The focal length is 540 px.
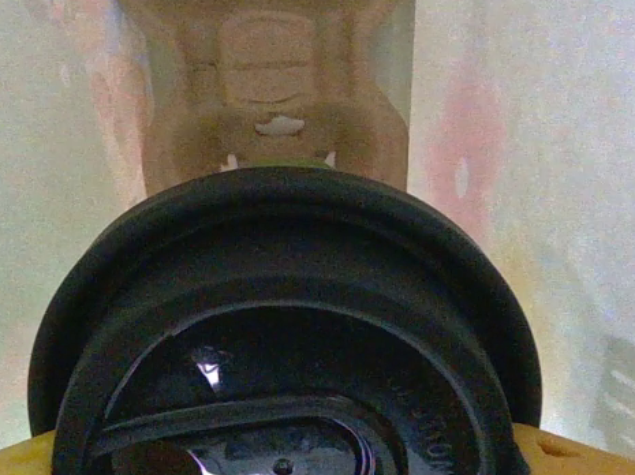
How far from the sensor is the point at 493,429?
0.261 ft

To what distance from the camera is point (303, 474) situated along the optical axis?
0.08 meters

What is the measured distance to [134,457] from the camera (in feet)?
0.26

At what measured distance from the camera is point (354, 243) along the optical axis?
0.08 meters

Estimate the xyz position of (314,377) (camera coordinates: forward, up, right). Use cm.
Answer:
(7.7, -2.0, 0.0)

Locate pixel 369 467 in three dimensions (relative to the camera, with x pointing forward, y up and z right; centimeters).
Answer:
(8.3, -3.6, 0.8)

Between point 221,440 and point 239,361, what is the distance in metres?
0.01

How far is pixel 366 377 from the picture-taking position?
0.08 m

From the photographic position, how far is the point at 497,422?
3.13 inches

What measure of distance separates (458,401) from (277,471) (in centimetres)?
3.0

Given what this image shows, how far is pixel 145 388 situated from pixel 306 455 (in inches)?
1.06

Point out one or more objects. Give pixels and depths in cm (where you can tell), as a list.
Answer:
- pulp tray [262, 51]
- coffee [281, 380]: 7.7 cm

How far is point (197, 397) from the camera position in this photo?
0.251 feet

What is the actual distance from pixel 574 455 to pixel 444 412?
0.02m

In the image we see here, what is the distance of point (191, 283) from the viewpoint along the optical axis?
0.232 feet
